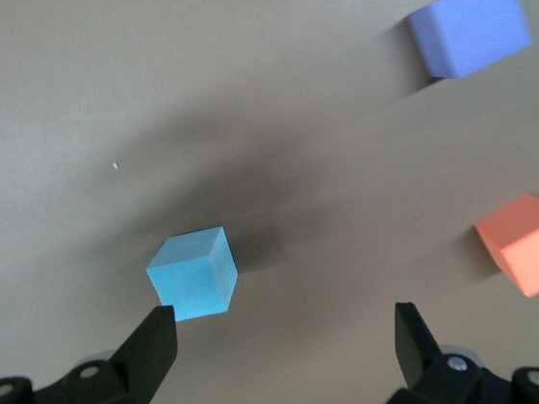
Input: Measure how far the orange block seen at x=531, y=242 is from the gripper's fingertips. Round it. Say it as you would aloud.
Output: Twenty-seven centimetres.
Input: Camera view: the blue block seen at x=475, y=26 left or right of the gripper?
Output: Right.
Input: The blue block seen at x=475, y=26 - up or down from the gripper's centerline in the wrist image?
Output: Up.
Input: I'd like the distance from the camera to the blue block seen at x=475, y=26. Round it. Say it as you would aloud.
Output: Twenty-eight centimetres.
